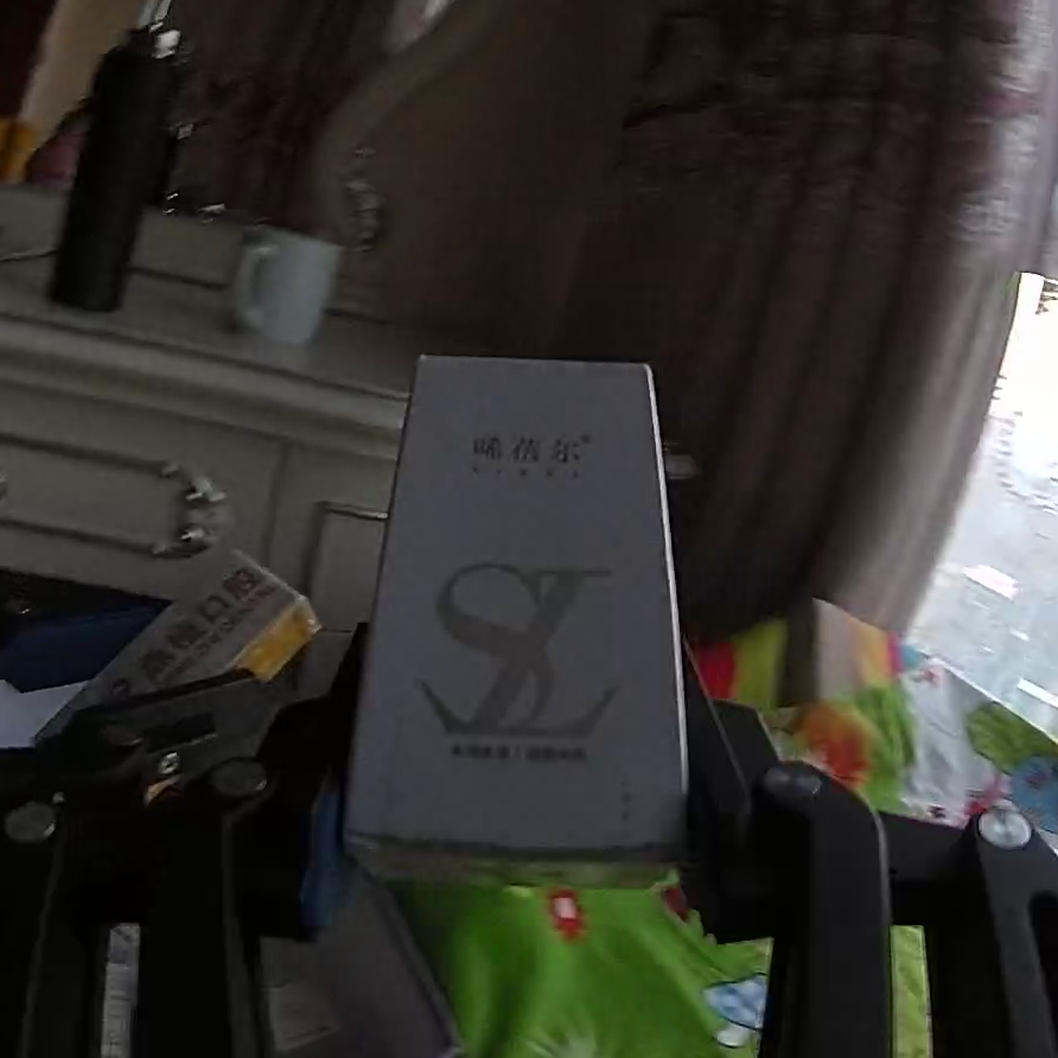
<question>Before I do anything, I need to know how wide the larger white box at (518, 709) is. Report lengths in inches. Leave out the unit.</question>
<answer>1.6</answer>
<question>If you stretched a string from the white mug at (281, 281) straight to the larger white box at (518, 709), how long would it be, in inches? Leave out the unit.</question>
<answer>20.0</answer>
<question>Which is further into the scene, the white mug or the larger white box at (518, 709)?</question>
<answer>white mug</answer>
